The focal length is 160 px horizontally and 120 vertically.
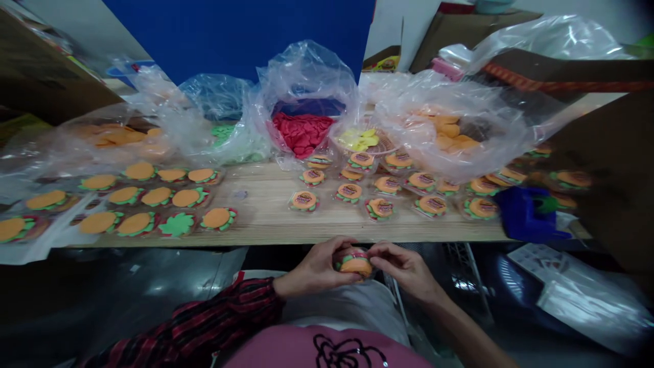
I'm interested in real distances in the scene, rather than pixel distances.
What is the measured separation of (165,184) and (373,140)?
0.65 meters

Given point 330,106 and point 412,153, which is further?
point 330,106

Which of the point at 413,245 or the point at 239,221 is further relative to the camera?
the point at 413,245

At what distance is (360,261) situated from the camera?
26.2cm

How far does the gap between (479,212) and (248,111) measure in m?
0.64

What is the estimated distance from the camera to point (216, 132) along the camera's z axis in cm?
60.1

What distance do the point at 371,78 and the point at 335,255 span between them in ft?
3.31

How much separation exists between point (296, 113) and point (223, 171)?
0.36 meters

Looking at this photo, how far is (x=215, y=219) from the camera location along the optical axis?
355 mm

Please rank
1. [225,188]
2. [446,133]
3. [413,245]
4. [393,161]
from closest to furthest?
[393,161] < [225,188] < [446,133] < [413,245]

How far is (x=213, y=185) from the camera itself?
1.460 ft

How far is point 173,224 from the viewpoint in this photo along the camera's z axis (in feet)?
1.18

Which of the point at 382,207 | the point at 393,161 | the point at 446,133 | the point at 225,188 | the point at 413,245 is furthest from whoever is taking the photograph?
the point at 413,245

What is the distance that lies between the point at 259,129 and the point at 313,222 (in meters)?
0.35

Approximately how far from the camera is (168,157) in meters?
0.48

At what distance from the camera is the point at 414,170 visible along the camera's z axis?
425 millimetres

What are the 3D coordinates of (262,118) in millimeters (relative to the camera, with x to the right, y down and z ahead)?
(-149, -225, 417)

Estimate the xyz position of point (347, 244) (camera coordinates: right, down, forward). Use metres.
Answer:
(0.051, 0.148, 0.293)

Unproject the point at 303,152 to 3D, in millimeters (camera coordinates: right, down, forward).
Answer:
(-50, -132, 501)

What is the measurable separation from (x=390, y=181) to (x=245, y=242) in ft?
1.29

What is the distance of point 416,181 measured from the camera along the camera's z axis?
14.78 inches

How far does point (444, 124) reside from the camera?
20.14 inches

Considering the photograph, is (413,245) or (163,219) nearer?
(163,219)
